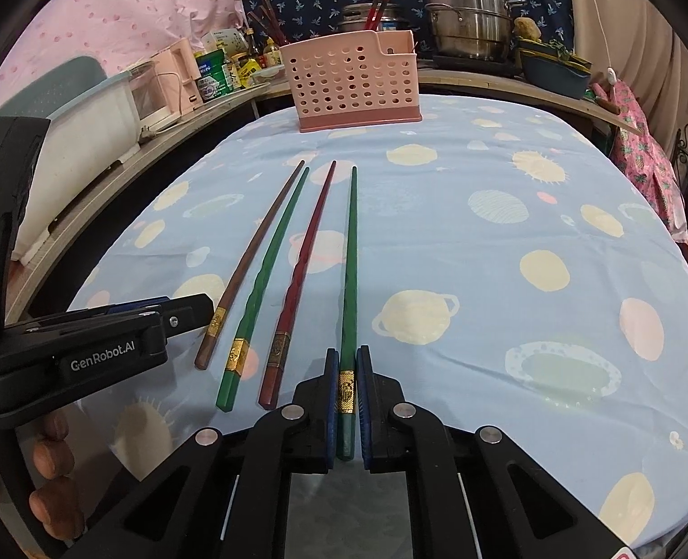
**Question:** What is the depth value of the spot at pixel column 252, row 433?
**Answer:** approximately 0.062 metres

**Question:** Is the spot at pixel column 441, row 270 at a shallower depth than the spot at pixel column 255, row 218? True or false?
**Answer:** true

**Question:** Give me the depth of the spot at pixel column 334, row 214.
**Answer:** approximately 0.211 metres

**Question:** What's the distance to the spot at pixel column 260, row 195 from the camera position?
**Answer:** approximately 0.257 metres

**Question:** Is it the spot at pixel column 407, row 211 or the spot at pixel column 347, row 288 that's farther from the camera?
**Answer:** the spot at pixel column 407, row 211

**Question:** Calculate the distance from the spot at pixel column 334, row 214 to the spot at pixel column 347, row 288.
**Answer:** approximately 0.077 metres

